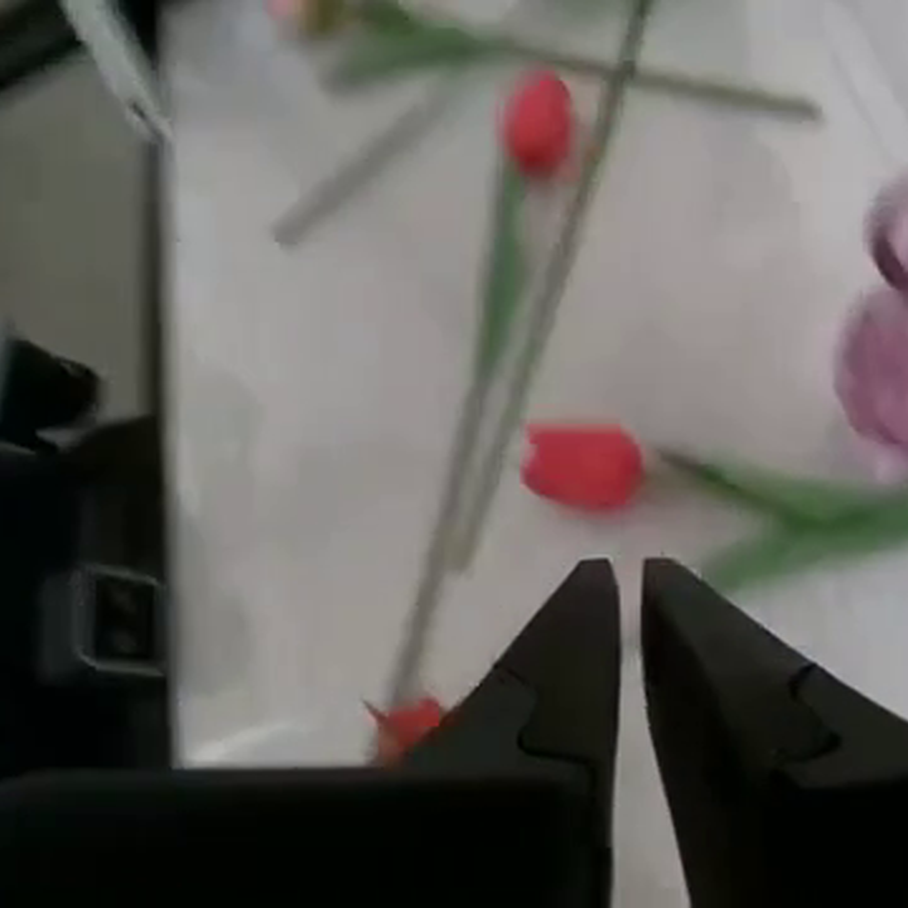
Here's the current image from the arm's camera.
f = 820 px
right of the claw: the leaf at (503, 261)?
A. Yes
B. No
B
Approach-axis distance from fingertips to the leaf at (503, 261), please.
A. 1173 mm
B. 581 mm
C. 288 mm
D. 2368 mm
C
